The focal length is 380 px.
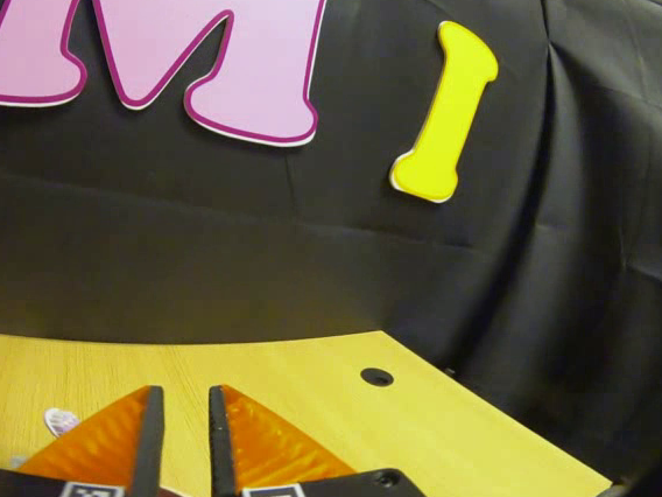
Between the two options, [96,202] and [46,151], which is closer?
[46,151]

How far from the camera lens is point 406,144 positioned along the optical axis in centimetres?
47.6

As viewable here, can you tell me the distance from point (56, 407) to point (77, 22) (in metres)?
0.42

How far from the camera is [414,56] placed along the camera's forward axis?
1.376 ft

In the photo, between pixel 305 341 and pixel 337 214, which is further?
pixel 305 341

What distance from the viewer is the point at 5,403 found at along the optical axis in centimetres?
23.3

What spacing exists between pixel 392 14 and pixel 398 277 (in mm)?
433

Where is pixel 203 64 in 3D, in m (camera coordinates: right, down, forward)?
(-0.105, -0.193, 0.290)

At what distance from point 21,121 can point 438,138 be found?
502 millimetres

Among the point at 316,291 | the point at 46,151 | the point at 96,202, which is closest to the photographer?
the point at 46,151

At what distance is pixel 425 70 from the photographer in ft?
1.44

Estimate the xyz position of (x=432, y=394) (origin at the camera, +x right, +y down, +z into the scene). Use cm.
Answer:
(18.6, 26.2, 55.6)

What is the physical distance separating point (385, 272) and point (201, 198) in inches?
12.92

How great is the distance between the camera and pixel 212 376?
434 millimetres

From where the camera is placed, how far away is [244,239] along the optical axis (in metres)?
0.42

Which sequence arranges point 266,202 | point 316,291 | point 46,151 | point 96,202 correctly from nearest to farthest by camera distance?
point 46,151
point 96,202
point 266,202
point 316,291

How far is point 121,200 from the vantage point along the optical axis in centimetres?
31.3

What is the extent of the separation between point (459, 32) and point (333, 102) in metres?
0.26

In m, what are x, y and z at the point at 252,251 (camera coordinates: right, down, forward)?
(-0.093, 0.004, 0.434)

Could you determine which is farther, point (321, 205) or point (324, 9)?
point (321, 205)

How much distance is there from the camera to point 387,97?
426 millimetres

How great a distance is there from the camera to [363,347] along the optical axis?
64.7 centimetres

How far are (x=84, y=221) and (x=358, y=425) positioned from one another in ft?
1.42
